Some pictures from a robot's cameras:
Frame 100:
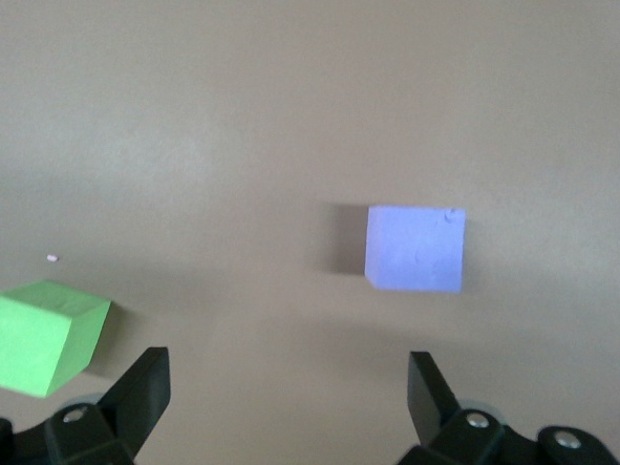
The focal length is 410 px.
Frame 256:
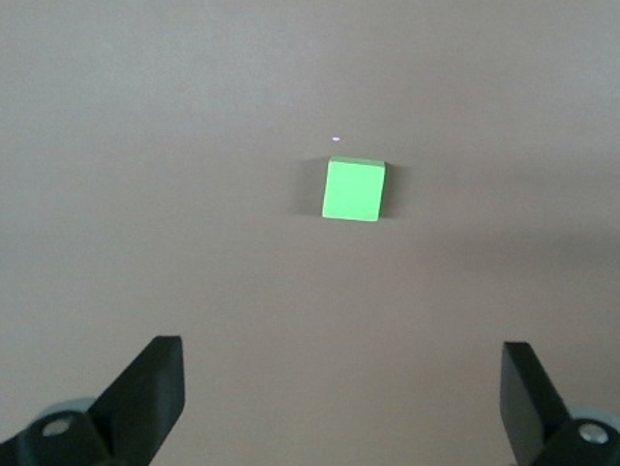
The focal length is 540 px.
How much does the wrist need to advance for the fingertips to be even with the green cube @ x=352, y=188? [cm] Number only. 41.2
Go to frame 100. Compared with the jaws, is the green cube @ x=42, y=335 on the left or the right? left
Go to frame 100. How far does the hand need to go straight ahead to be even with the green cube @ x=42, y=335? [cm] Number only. 11.7
